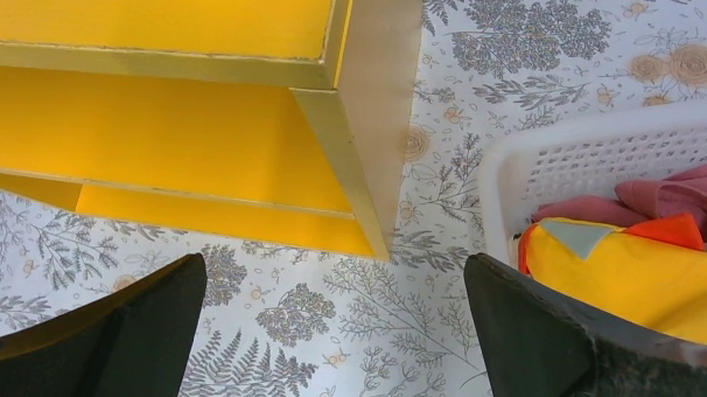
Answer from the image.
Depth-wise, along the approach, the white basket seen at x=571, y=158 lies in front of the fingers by 7 inches.
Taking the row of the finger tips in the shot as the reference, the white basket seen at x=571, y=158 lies above it.
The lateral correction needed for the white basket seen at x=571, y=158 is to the right.
